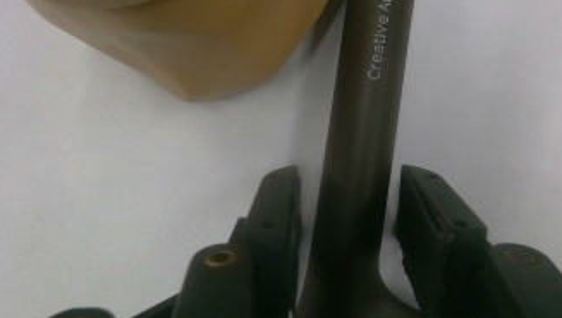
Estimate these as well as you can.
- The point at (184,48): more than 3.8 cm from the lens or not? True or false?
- True
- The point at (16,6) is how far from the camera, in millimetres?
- 123 mm
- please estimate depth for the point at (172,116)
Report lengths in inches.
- 4.6 in
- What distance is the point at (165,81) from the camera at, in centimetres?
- 9.6 cm
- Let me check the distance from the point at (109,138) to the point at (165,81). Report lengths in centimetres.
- 3.3 cm
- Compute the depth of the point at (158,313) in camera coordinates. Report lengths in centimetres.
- 6.4 cm
